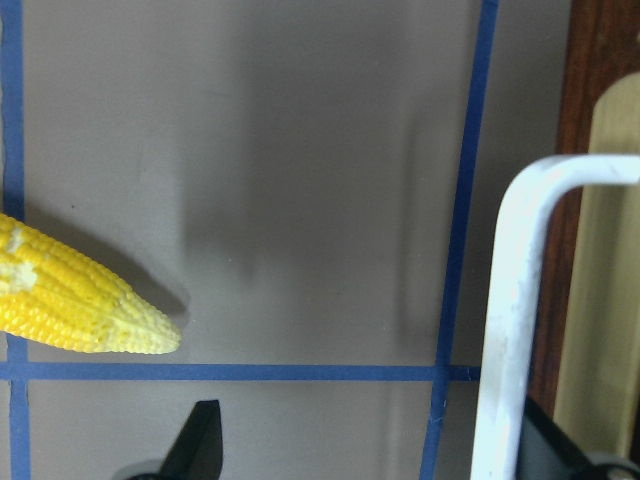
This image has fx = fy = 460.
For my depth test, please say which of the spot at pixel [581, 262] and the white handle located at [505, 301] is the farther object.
spot at pixel [581, 262]

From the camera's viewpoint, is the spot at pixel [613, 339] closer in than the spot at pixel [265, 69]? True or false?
true

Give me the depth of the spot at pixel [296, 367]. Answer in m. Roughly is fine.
0.27

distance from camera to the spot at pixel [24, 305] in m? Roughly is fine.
0.20

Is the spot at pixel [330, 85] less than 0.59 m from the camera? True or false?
true

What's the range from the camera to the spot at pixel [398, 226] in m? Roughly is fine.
0.27

